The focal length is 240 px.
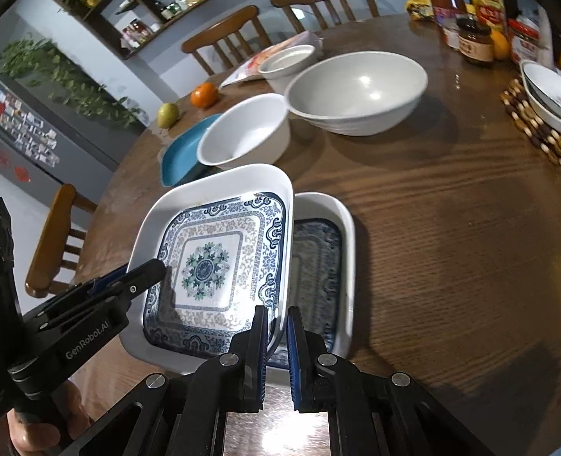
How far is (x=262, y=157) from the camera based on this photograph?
0.759 feet

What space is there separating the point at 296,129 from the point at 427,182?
0.548 ft

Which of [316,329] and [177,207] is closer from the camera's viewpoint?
[316,329]

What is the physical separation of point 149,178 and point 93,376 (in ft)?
1.259

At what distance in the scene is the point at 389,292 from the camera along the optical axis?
147mm

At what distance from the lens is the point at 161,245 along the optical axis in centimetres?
19.7

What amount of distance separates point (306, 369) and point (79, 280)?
0.595 meters

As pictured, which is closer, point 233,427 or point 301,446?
point 301,446

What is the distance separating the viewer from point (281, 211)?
0.165 m

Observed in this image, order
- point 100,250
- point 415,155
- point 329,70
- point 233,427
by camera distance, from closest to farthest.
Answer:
point 233,427, point 415,155, point 329,70, point 100,250

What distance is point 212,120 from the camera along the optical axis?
36.1 cm

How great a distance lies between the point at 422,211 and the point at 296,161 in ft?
0.453

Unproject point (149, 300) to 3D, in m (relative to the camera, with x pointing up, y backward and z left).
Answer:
(-0.057, -0.170, 0.108)

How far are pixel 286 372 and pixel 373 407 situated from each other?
0.088m

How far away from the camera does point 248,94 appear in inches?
15.66

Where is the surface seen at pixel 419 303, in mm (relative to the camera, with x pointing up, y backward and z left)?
(-48, -134, -92)

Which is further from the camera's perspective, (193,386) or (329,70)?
(329,70)

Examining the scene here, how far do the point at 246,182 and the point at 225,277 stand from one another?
0.244 ft

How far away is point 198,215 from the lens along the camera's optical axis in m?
0.196

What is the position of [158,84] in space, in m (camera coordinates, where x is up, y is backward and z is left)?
(0.935, -1.192, 0.761)

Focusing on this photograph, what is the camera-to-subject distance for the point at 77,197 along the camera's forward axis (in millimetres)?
616

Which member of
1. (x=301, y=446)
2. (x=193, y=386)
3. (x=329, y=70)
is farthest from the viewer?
(x=329, y=70)

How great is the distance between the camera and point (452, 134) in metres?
0.179
